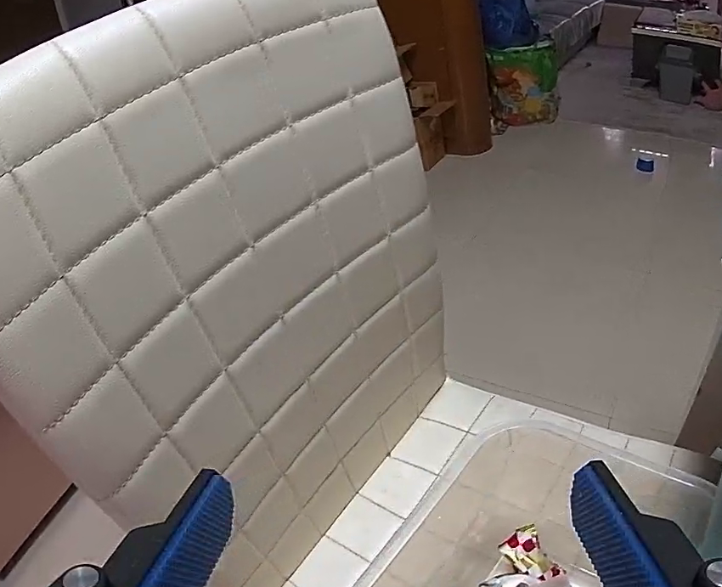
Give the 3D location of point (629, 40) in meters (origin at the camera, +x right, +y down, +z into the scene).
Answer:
(2.172, -2.162, 3.561)

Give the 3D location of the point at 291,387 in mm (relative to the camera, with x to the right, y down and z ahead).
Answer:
(-57, 77, 422)

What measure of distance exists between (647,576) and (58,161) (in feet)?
0.999

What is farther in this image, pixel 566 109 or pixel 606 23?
pixel 606 23

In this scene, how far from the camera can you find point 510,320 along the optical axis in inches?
54.16

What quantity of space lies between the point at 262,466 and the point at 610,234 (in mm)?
1539

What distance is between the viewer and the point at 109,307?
0.921ft

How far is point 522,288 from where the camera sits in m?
1.469

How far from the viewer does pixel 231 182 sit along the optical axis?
1.118 ft

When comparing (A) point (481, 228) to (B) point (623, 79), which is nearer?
(A) point (481, 228)

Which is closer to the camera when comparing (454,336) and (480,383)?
(480,383)

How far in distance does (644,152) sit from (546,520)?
7.015 ft

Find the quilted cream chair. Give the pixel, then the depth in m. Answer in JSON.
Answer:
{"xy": [165, 228], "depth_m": 0.308}

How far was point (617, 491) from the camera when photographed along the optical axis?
3.62 inches

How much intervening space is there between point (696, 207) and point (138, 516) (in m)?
2.000

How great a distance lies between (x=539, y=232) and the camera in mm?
1682

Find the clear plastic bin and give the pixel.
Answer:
(648, 458)

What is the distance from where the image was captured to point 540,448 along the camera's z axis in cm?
38.2

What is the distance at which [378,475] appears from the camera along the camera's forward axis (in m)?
0.564
